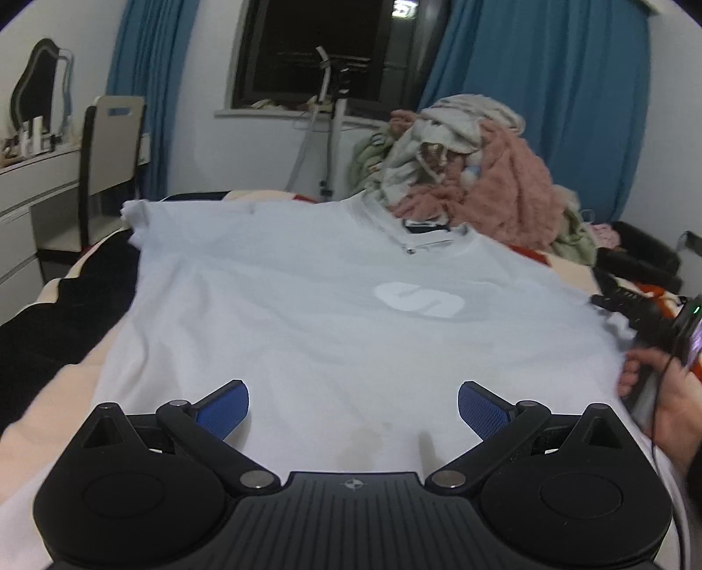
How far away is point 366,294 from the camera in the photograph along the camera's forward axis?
0.34m

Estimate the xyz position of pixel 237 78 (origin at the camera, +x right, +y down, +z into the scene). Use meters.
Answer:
(-0.599, -1.174, 1.307)

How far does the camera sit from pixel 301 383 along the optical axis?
209 mm

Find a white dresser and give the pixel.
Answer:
[26,189]

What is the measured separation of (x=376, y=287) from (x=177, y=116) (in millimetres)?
1674

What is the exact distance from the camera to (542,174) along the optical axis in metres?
1.02

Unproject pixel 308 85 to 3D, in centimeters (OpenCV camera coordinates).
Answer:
(-23.4, -114.3, 140.4)

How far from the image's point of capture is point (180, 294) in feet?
0.89

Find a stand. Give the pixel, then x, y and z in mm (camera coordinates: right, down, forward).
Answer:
[338, 126], at (-57, -701, 1137)

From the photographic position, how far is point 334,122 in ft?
3.69

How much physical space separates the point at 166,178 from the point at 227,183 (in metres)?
0.36

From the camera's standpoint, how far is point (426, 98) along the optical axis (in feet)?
4.17

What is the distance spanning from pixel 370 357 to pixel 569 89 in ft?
6.24

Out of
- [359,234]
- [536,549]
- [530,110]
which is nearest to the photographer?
[536,549]

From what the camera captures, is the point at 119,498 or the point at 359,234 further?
the point at 359,234

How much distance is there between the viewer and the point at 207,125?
1377mm

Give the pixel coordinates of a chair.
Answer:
[112, 145]

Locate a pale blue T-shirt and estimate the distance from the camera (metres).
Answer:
(334,307), 0.301 metres

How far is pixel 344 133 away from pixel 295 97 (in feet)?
1.24

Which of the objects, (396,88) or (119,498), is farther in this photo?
(396,88)

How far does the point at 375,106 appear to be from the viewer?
56.88 inches
